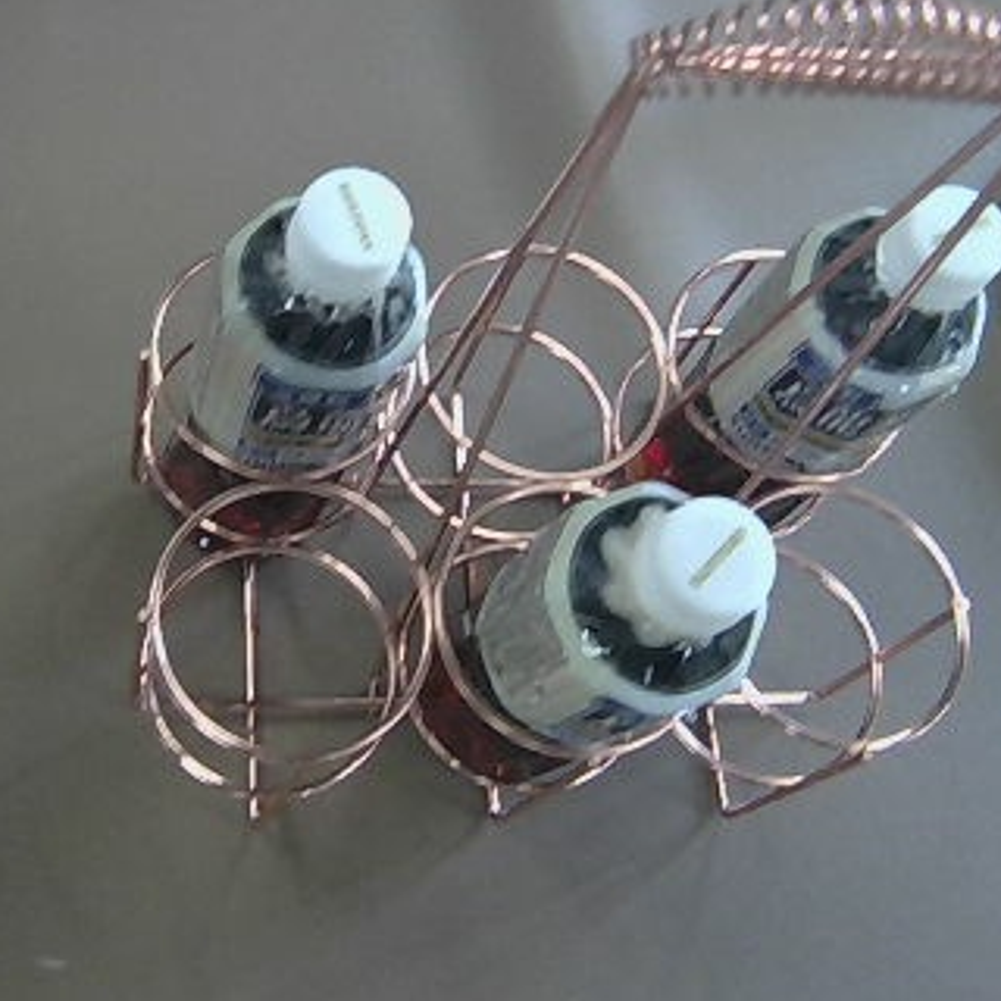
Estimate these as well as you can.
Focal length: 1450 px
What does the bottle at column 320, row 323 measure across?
Around 5.7 cm
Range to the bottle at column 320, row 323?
Around 39.8 cm
